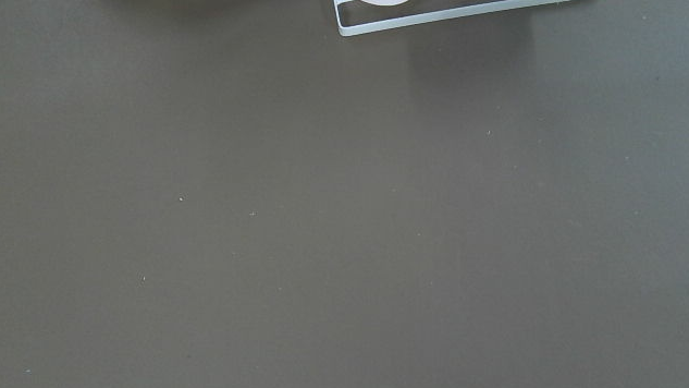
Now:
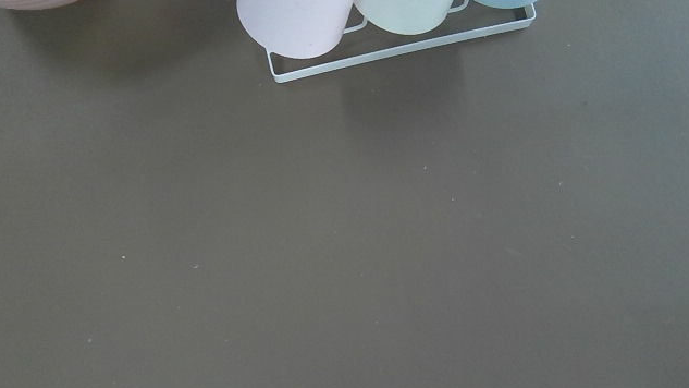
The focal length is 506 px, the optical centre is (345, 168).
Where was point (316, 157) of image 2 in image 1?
[377, 113]
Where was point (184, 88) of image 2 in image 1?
[248, 36]
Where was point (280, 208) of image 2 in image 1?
[338, 162]
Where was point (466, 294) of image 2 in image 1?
[523, 262]
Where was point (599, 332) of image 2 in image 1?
[656, 310]
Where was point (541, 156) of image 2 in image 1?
[609, 128]
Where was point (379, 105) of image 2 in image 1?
[445, 65]
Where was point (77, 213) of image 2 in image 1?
[136, 152]
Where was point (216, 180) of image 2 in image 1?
[275, 129]
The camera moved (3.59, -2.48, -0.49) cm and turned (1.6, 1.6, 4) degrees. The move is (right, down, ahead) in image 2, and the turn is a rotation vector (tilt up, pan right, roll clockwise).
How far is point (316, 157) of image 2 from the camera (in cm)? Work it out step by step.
In image 1: (377, 113)
Lens distortion: small
With the camera's turn undone = (377, 113) rotated by (-1.6, -1.6, -4) degrees = (359, 126)
Parallax in x = 359 - 316 = 43 px
Pixels from centre = 359 - 345 = 14 px
Depth = (focal length * move right - pixels from centre * move ahead) / parallax = (506 * 3.59 - 14 * (-0.49)) / 43 = (1816.54 - (-6.86)) / 43 = 1823.4 / 43 = 42.4 cm
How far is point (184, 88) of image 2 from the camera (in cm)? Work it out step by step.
In image 1: (248, 36)
Lens distortion: small
With the camera's turn undone = (248, 36) rotated by (-1.6, -1.6, -4) degrees = (225, 58)
Parallax in x = 225 - 184 = 41 px
Pixels from centre = 225 - 345 = -120 px
Depth = (focal length * move right - pixels from centre * move ahead) / parallax = (506 * 3.59 - (-120) * (-0.49)) / 41 = (1816.54 - 58.8) / 41 = 1757.74 / 41 = 42.9 cm
